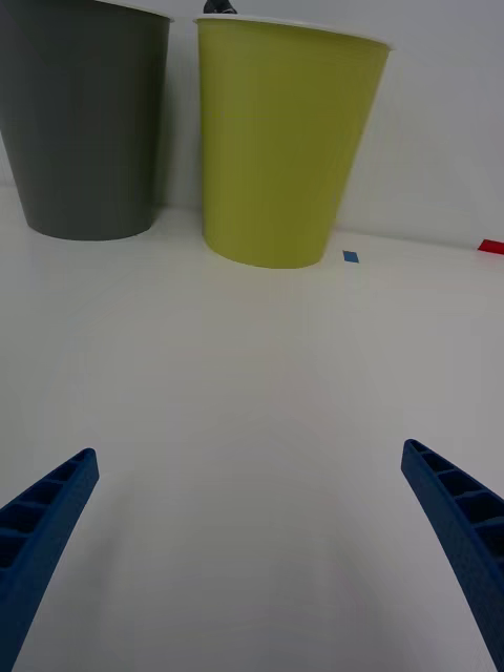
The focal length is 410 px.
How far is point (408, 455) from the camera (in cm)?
15.9
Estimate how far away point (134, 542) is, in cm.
19.3
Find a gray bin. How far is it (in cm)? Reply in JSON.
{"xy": [89, 126], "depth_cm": 41.2}
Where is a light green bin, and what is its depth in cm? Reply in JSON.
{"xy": [278, 147], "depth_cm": 40.1}
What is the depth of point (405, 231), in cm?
63.1
